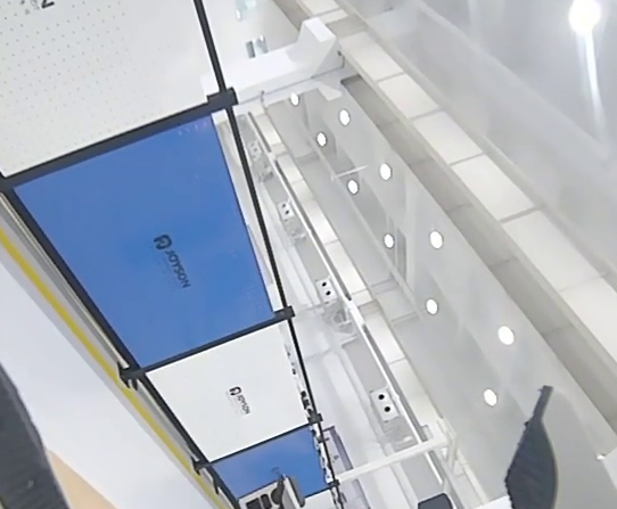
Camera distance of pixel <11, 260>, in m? 2.305 m.
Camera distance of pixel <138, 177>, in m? 2.493 m.
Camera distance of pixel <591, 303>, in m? 5.710 m.
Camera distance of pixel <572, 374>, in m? 5.724 m.
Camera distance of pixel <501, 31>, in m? 6.588 m.
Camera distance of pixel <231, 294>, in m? 3.059 m.
